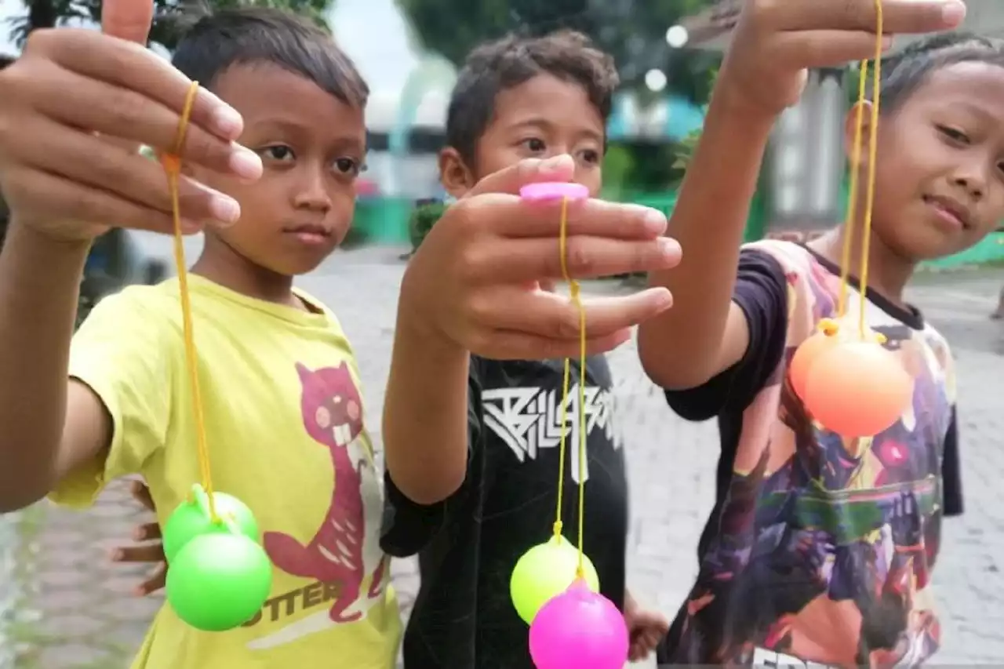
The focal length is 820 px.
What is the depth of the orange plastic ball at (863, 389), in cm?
41.7
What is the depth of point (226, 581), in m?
0.36
